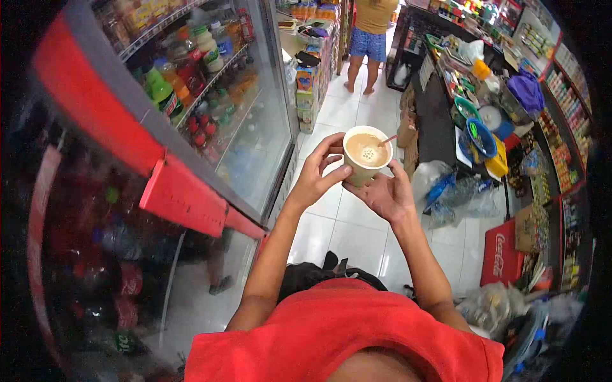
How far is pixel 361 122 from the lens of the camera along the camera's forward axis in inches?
70.05

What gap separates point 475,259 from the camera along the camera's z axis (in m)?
1.178

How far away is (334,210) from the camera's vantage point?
1.413 metres

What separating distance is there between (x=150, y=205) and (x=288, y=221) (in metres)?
0.218

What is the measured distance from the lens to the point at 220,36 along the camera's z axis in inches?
16.93

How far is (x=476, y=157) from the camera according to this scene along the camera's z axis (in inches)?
24.73

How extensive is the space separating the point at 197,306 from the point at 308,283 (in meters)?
1.196

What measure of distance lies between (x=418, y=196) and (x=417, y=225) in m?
0.785

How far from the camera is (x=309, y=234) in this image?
140.8cm

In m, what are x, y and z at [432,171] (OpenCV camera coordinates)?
(0.655, -0.094, 0.836)

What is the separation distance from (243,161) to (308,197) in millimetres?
721

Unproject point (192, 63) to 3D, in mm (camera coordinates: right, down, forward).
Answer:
(-307, -348, 390)

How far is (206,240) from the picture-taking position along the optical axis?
1.063m

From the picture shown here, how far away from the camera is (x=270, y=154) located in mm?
1117

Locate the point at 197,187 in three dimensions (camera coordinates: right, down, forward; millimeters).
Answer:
(-194, -4, 321)

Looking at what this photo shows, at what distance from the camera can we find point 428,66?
42.94 inches
